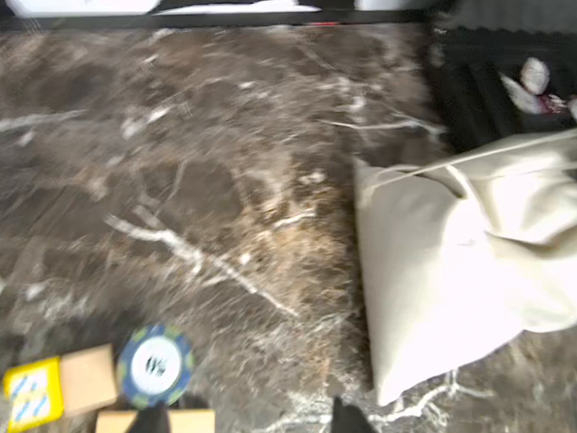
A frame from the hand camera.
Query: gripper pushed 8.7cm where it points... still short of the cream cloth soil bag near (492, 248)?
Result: yes
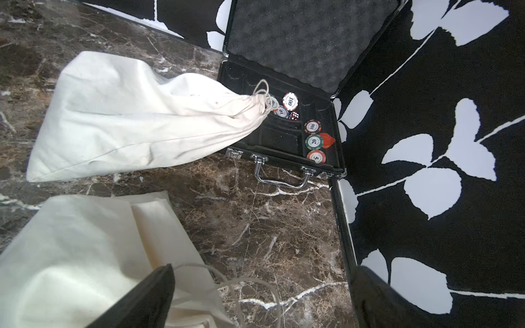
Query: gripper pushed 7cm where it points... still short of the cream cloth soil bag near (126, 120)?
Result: yes
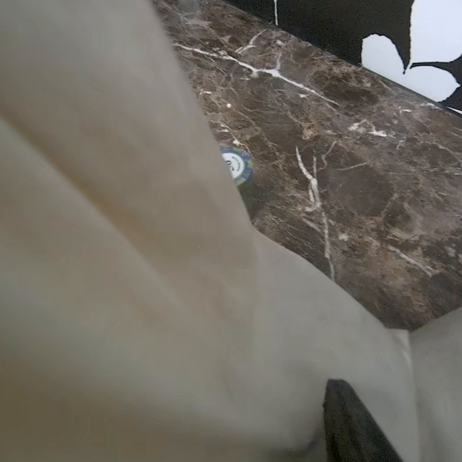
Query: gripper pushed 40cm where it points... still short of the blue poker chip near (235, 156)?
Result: no
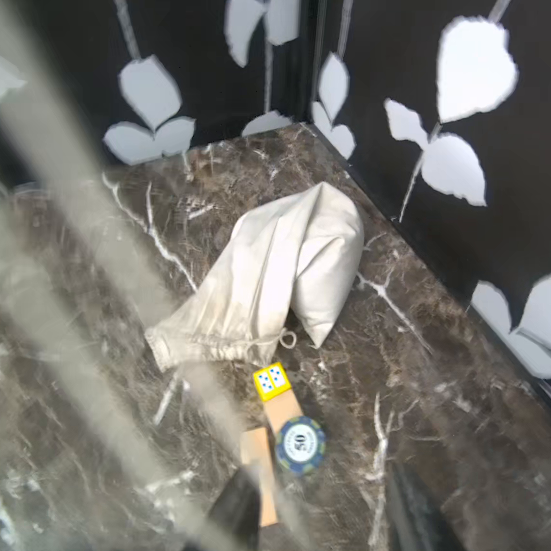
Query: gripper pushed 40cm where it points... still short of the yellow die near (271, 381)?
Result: no
